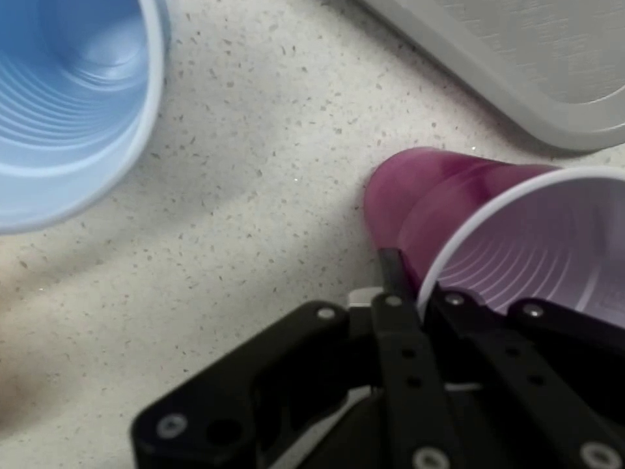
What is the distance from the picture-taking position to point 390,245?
174mm

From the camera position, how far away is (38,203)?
12.6 centimetres

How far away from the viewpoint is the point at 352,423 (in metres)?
0.09

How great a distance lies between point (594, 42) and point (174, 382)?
0.29 m

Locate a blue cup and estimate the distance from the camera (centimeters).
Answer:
(27, 117), 16.7 centimeters

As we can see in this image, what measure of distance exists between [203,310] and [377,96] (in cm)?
15.0

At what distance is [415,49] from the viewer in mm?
223

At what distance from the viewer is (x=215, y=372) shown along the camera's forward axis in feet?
0.32

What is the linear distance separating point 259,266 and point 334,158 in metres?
0.07

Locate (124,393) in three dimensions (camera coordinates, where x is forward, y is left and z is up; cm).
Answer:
(28.9, 11.4, -9.6)

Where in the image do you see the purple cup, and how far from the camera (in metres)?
[480,182], 0.140 metres

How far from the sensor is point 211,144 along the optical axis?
0.763ft

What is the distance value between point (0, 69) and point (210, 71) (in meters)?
0.08

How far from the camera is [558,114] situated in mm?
233

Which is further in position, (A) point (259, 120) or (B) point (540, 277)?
(A) point (259, 120)

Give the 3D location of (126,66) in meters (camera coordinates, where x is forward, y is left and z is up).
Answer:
(0.212, 0.083, 0.075)

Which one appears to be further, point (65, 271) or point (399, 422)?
point (65, 271)

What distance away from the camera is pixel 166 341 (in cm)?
27.6

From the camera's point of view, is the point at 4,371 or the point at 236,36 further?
the point at 4,371
